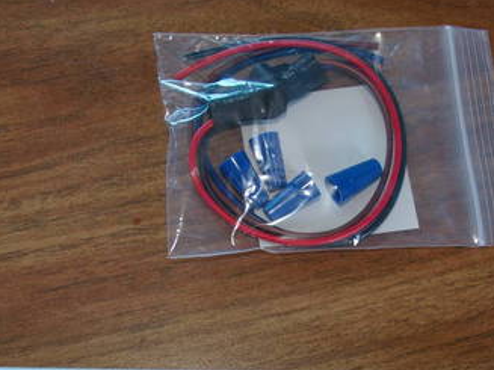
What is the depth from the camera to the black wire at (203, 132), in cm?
29.2
